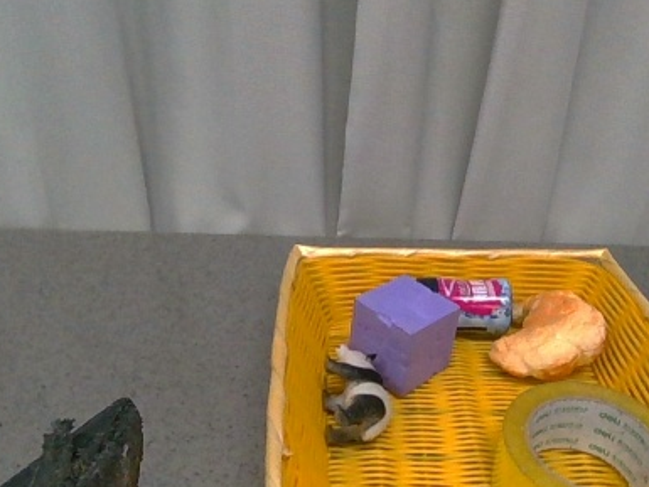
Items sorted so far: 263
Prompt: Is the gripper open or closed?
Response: It can't be told for sure, since only one dark finger tip is in view.

Prompt: distance from camera to point 63,216?
Response: 71.3 cm

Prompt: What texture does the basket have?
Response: A woven texture

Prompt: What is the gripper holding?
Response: Nothing

Prompt: In this picture, how far from the camera is the tape @ 590,470?
Response: 43.5 cm

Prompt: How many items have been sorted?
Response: 263 items

